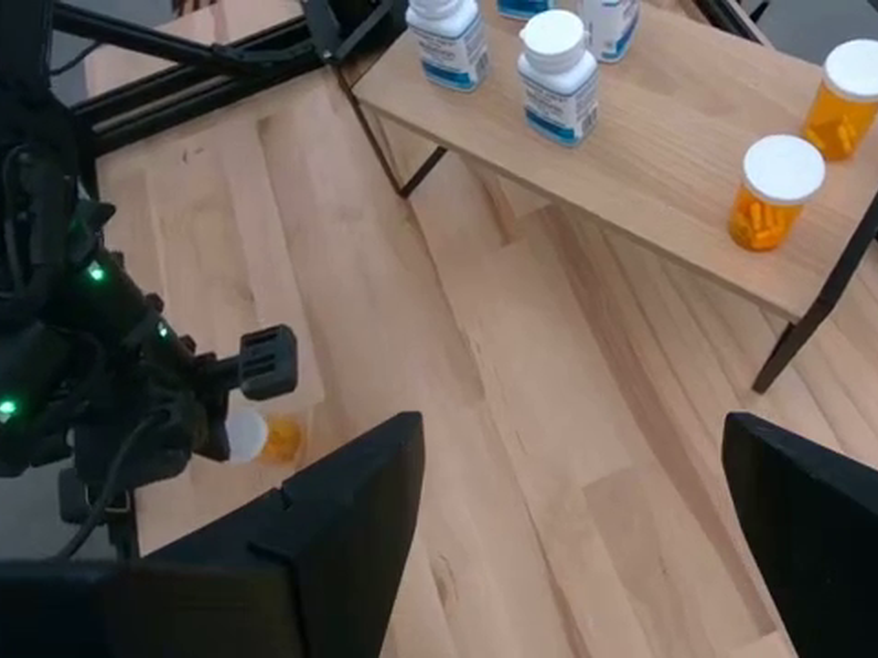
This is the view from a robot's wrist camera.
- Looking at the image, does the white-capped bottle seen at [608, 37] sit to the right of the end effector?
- yep
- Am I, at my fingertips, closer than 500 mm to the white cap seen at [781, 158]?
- yep
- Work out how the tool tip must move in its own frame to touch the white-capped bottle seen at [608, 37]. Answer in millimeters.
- The fingertips will meet the white-capped bottle seen at [608, 37] after a gripper-frame move of 52 mm to the right, 107 mm up and 399 mm forward.
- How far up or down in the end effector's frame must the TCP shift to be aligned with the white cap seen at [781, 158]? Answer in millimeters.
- The up/down move of the end effector in its own frame that lines it up with the white cap seen at [781, 158] is 30 mm up.
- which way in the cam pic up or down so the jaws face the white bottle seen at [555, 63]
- To point straight at the white bottle seen at [555, 63], the robot's hand shifts in its camera picture up.
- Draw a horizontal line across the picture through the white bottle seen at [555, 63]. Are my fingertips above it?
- Nope.
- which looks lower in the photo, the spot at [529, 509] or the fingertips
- The spot at [529, 509] is lower in the photo.
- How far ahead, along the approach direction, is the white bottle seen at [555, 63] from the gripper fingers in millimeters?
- The approach-axis offset between the TCP and the white bottle seen at [555, 63] is 318 mm.
